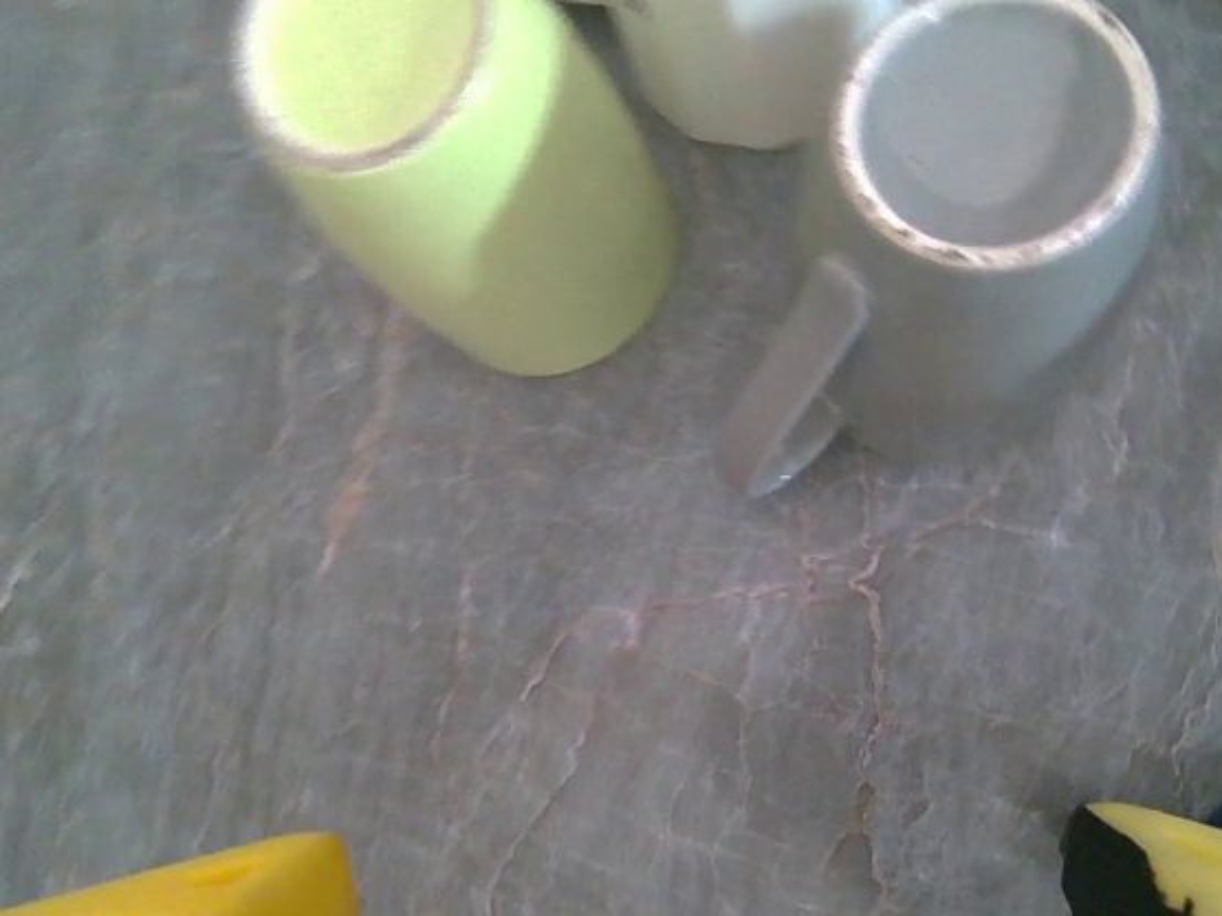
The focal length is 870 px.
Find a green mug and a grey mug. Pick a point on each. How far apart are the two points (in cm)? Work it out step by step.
Green mug: pixel (456, 142), depth ≈ 16.8 cm
Grey mug: pixel (980, 199), depth ≈ 14.6 cm
Gap in the image plane ≈ 9.7 cm
Depth gap = 16.8 - 14.6 = 2.2 cm
Distance = √(gap in the image plane² + depth gap²) = √(9.7² + 2.2²) = 9.9 cm
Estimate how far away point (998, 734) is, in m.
0.231
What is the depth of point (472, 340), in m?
0.239
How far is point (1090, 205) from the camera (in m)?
0.140
